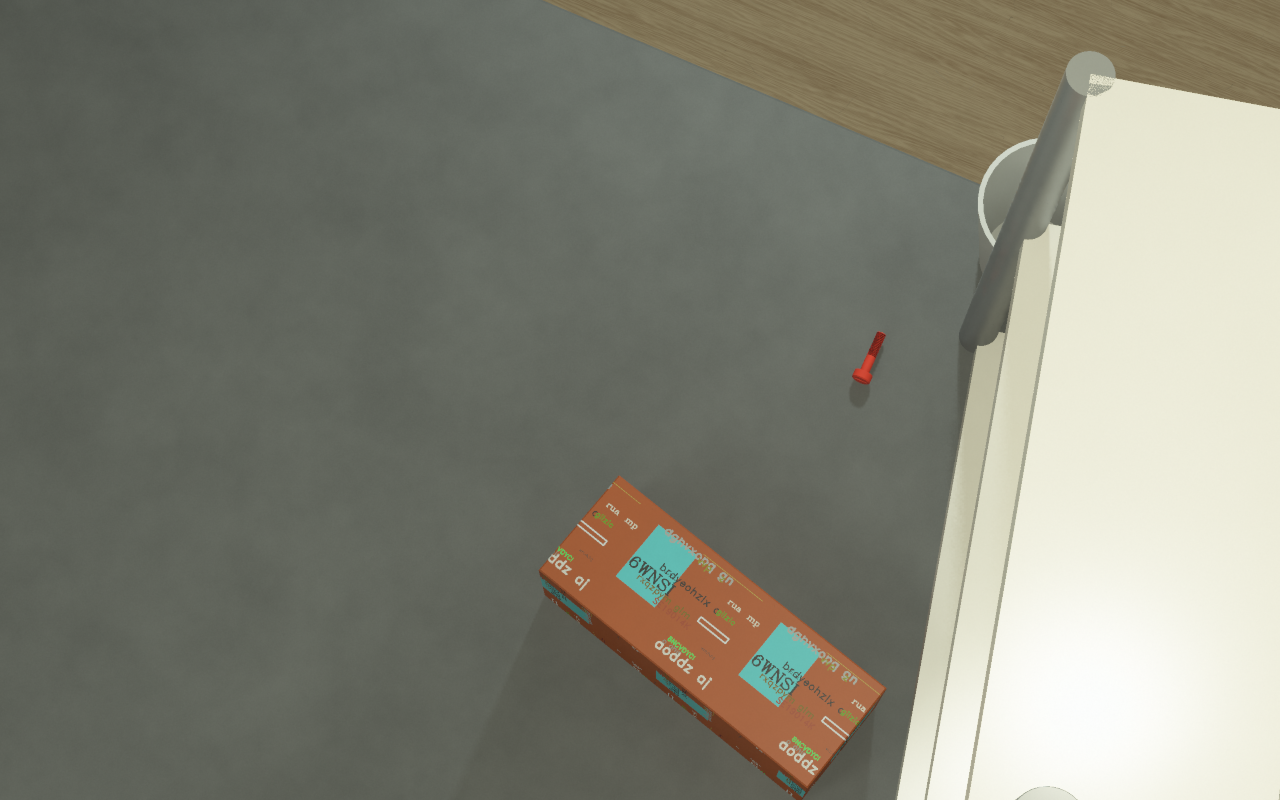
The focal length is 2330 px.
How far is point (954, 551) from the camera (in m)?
1.34
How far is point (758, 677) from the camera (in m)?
1.27
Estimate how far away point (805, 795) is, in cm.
131.9
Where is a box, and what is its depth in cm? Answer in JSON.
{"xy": [710, 638], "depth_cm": 127.3}
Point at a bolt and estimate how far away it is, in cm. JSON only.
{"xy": [869, 360], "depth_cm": 138.2}
